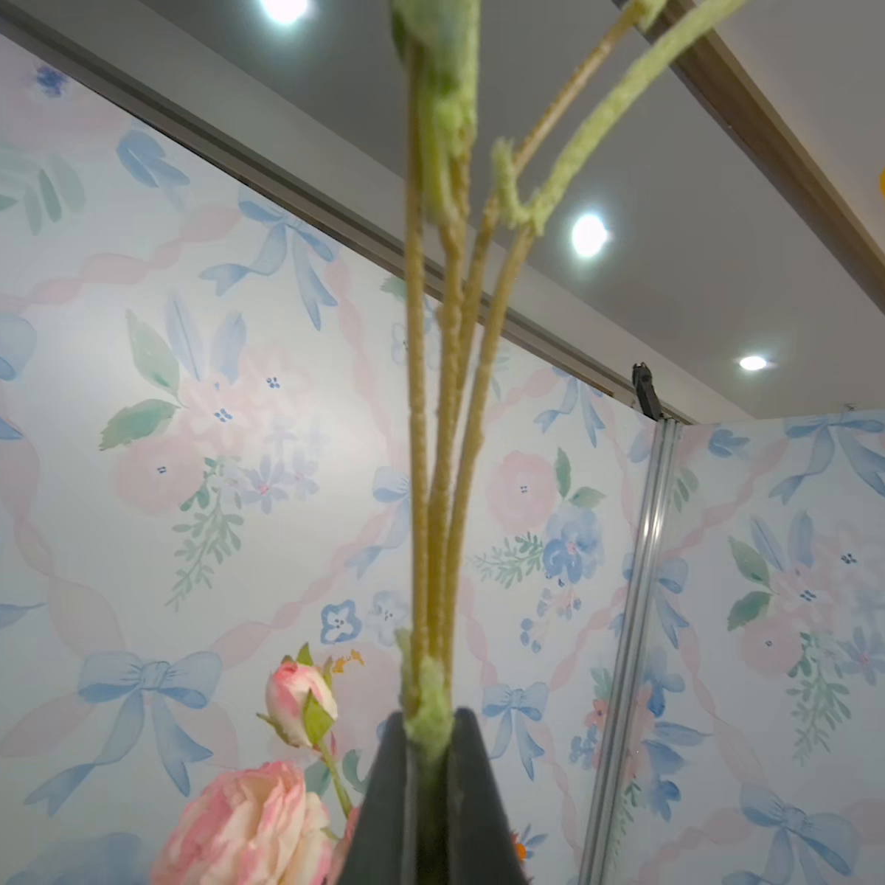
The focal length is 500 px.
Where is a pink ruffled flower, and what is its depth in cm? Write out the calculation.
Pixel: (248, 837)
Endpoints: (179, 823), (328, 823)
Size in the image = 328 − 179 = 149 px
Real size ≈ 5.6 cm
Depth = focal length × real size / size in the image = 500 × 5.6 / 149 = 18.8 cm
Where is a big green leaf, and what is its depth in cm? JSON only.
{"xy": [155, 361], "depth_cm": 57.5}
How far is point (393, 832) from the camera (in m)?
0.066
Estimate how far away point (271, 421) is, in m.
0.645
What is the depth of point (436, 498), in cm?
7.9
